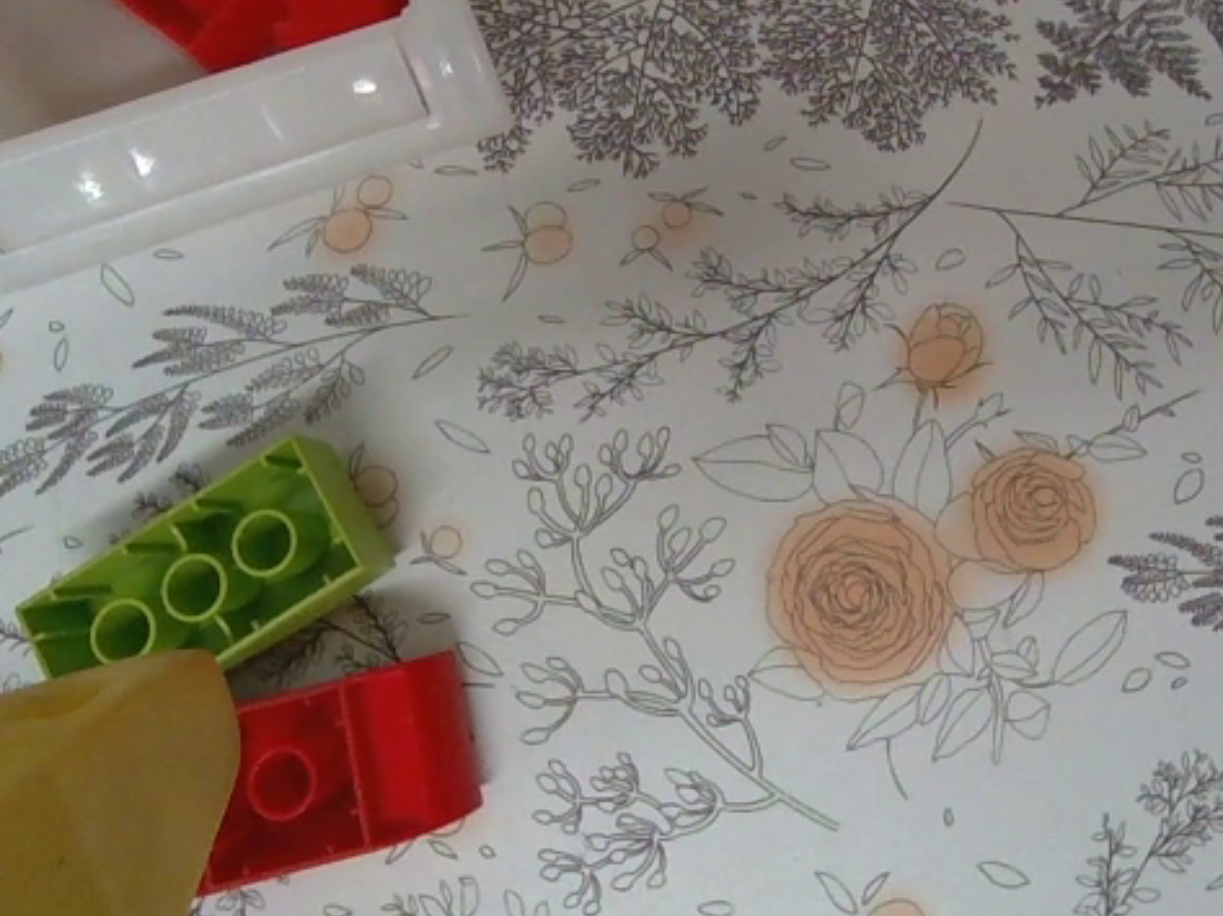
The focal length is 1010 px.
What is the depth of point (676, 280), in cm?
23.1
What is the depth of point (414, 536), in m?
0.220
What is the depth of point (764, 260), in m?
0.231
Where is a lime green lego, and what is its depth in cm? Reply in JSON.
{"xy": [208, 562], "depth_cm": 20.4}
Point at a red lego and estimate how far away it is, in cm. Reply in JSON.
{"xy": [342, 767], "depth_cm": 19.2}
